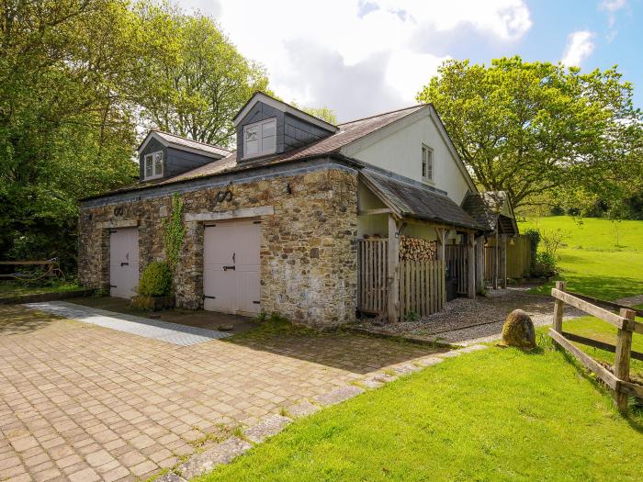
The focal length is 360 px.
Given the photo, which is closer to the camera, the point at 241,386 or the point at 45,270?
the point at 241,386

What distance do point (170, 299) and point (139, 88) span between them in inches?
576

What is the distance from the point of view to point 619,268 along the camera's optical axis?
77.3ft

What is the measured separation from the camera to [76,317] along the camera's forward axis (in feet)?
33.2

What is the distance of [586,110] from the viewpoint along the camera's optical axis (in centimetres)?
1691

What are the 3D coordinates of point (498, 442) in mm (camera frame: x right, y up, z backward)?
(1710, -1945, -3449)

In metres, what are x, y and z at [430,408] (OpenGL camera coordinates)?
(1.24, -1.91, -4.07)

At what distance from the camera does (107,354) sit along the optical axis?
6.50 meters

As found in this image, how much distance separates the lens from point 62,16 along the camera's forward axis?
16.6 m

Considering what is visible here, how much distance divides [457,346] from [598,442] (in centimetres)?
310

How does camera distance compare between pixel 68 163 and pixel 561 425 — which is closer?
pixel 561 425

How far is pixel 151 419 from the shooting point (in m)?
3.97

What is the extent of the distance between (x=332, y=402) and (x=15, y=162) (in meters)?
18.4

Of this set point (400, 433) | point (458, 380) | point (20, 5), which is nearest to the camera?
point (400, 433)

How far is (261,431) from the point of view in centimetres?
355

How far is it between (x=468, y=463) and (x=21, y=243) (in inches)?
804

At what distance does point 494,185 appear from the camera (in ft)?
70.6

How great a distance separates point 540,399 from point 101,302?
13744 millimetres

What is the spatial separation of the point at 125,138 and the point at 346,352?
22431 millimetres

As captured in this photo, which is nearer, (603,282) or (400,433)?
(400,433)

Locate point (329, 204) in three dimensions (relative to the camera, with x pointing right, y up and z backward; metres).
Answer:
(0.18, 0.84, -8.13)

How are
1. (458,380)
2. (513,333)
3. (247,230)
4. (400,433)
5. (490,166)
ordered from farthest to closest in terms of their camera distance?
(490,166) → (247,230) → (513,333) → (458,380) → (400,433)

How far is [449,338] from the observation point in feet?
24.3
